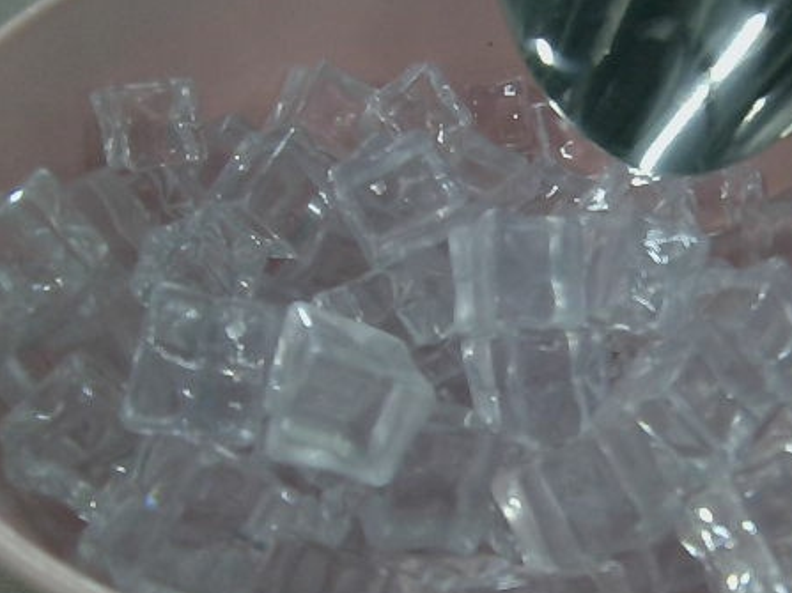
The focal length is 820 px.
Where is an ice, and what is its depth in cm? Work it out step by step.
Position in the image: (146, 119)
Edges: (102, 131), (197, 119)
Apparent size = sqrt((197 - 102)^2 + (131 - 119)^2) = 96 px
Physical size ≈ 2.0 cm
Distance = focal length * physical size / apparent size = 820 * 2.0 / 96 = 17.1 cm
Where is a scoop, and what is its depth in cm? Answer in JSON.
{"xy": [686, 41], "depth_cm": 13.2}
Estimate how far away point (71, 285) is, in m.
0.145
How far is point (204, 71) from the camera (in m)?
0.196
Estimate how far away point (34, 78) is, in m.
0.164
